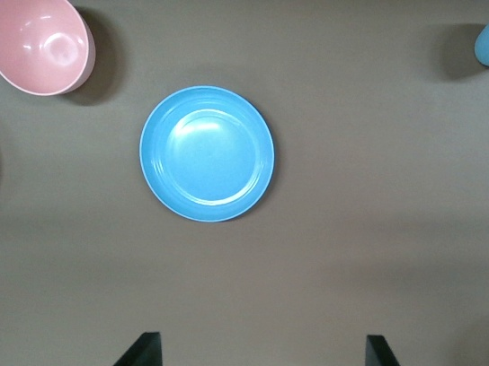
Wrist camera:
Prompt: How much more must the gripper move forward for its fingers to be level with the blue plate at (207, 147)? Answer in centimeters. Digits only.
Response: 38.5

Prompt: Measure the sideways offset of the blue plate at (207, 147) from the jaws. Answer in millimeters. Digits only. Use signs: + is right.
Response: -112

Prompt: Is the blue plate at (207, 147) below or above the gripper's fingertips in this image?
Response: above

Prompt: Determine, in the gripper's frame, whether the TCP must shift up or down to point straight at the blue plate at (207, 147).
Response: up

